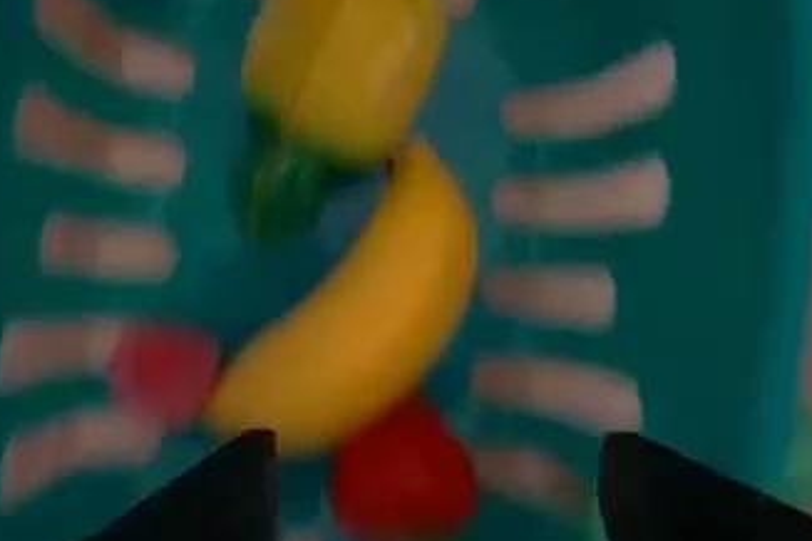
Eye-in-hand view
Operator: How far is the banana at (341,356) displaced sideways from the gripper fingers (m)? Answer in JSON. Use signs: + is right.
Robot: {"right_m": -0.016}
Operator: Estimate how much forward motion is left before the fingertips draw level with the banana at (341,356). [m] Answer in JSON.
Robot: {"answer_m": 0.075}
